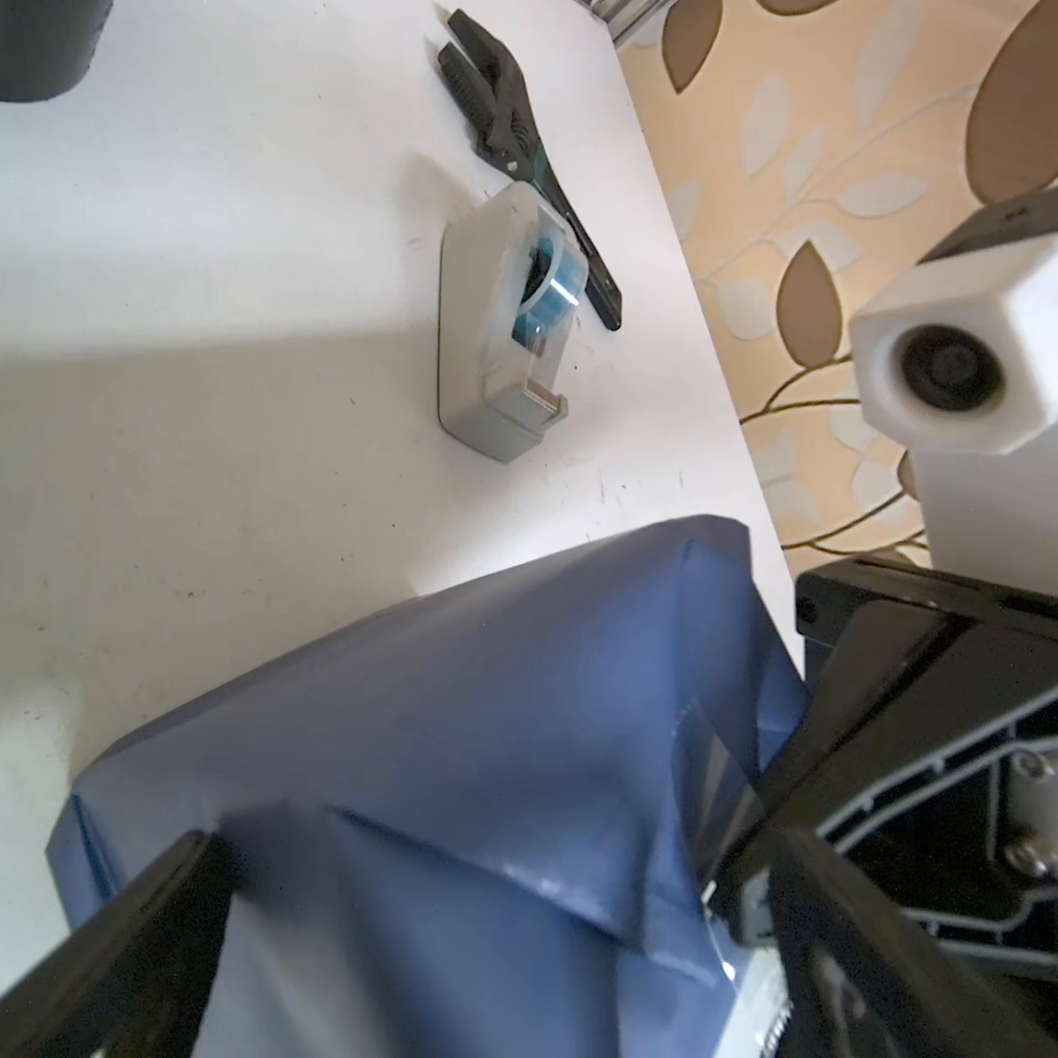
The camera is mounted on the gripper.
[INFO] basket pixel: not in this picture
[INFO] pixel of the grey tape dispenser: [506, 320]
